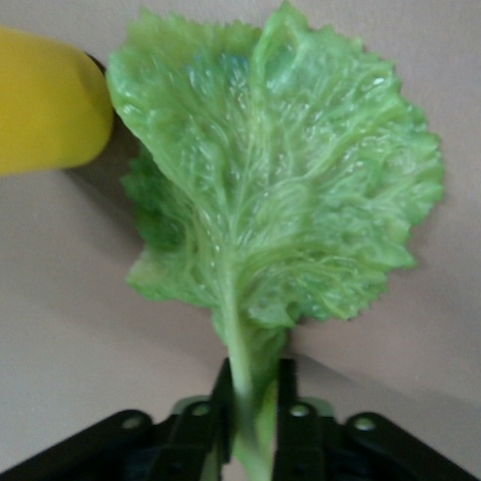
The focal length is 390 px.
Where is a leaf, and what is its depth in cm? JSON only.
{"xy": [276, 191], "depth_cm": 12.4}
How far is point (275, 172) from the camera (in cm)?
12.4
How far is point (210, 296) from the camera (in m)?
0.135
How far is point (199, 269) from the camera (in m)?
0.135
